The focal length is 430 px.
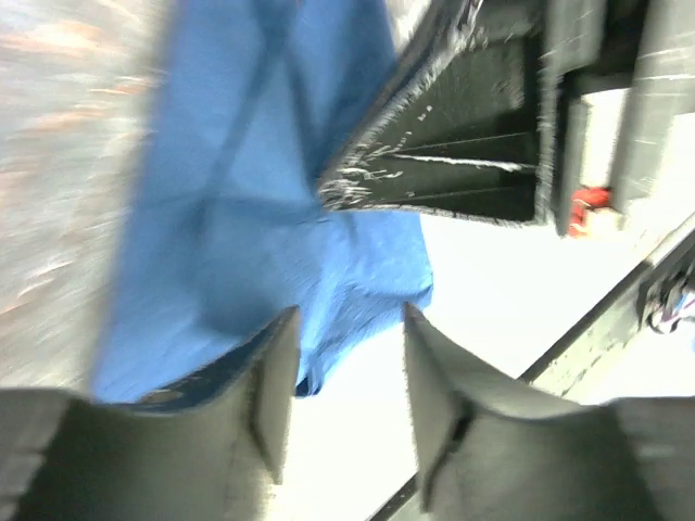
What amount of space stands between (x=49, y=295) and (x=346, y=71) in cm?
12.6

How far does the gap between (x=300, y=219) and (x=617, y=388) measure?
0.523 meters

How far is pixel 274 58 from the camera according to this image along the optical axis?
0.143 m

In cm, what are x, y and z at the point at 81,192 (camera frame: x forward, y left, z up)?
(12.5, 8.1, 2.1)

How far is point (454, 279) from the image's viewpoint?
24.9 cm

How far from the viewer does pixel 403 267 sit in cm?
19.6

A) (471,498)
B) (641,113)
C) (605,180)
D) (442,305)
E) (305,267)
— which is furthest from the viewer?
(442,305)

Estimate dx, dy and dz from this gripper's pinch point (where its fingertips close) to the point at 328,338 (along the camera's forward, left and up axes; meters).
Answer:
(0.039, 0.009, -0.015)

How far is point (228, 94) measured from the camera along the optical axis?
0.139 metres

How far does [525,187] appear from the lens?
5.15 inches

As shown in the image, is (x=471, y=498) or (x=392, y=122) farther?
(x=392, y=122)

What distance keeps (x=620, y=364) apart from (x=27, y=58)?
574 millimetres

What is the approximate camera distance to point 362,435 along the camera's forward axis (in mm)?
254

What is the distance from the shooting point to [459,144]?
126 millimetres

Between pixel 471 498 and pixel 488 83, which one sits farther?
pixel 488 83

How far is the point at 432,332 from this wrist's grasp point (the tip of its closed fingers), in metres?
0.042

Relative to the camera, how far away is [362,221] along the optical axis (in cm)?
18.4

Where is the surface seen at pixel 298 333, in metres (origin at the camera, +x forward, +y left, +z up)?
(0.140, 0.018, -0.024)

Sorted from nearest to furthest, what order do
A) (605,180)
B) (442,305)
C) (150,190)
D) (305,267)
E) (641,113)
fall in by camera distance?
1. (641,113)
2. (605,180)
3. (150,190)
4. (305,267)
5. (442,305)

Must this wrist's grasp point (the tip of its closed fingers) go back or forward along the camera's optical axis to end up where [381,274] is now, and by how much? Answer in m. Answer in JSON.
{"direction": "forward", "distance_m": 0.045}

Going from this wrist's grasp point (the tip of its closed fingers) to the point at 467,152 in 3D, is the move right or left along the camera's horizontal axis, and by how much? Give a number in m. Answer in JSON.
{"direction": "right", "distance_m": 0.036}

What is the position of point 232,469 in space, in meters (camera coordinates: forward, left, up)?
(0.067, 0.019, -0.033)

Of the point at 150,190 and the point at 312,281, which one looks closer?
the point at 150,190

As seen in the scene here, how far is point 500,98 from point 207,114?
9.0 cm

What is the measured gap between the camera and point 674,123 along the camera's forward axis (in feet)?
0.304

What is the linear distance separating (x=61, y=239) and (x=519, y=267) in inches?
10.07

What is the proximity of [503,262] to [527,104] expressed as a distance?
0.176 meters
